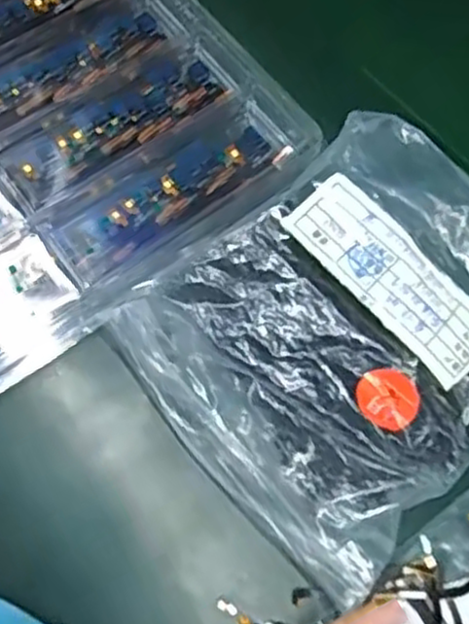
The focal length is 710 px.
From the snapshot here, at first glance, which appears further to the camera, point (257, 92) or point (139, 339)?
point (257, 92)

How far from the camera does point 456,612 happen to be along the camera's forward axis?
11.74 inches

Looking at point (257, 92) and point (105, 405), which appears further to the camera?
point (257, 92)

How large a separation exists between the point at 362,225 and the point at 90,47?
0.528 feet

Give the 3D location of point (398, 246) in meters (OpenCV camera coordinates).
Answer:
(0.070, -0.029, 0.318)

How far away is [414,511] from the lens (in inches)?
12.14

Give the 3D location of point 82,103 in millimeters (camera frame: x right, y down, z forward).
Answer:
(-73, -101, 332)

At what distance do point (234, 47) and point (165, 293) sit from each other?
13.3 cm

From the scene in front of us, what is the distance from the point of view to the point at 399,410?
0.31 meters

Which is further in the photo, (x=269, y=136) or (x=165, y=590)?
(x=269, y=136)

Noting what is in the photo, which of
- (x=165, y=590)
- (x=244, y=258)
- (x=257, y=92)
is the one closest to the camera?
(x=165, y=590)

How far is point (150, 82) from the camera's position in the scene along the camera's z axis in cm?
34.5

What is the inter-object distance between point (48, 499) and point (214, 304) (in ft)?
0.35

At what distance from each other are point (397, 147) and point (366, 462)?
0.475 feet

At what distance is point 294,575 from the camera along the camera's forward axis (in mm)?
296

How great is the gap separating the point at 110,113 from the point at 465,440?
21.4 cm

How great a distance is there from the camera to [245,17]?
19.04 inches

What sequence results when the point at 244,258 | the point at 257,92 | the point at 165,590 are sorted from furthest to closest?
the point at 257,92 > the point at 244,258 > the point at 165,590

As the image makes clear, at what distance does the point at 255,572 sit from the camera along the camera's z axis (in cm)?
29.4

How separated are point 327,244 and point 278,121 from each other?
0.07 meters

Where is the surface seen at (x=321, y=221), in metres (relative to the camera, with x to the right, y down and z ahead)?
(0.038, -0.040, 0.319)

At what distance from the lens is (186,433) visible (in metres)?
0.30

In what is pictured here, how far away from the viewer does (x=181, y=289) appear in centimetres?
31.3
